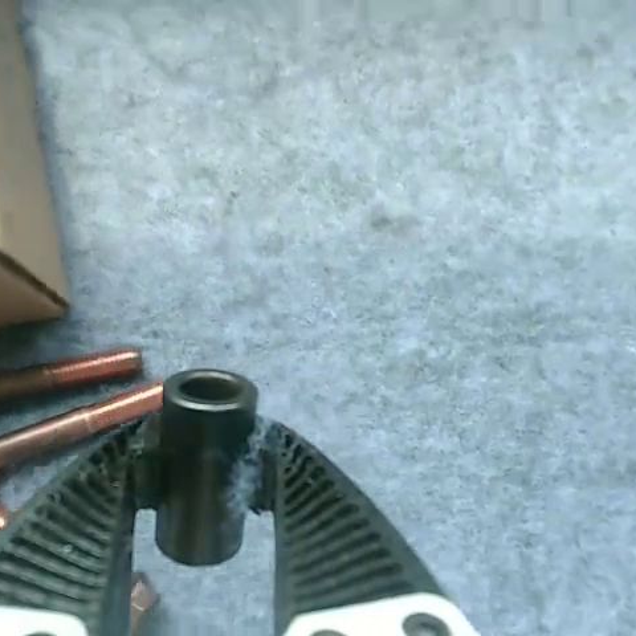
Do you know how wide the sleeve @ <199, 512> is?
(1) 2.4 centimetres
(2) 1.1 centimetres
(1) 2.4 centimetres
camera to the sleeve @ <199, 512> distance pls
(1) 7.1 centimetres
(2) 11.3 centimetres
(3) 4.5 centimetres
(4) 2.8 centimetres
(2) 11.3 centimetres
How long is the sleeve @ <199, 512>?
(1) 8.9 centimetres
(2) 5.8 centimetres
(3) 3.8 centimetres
(3) 3.8 centimetres
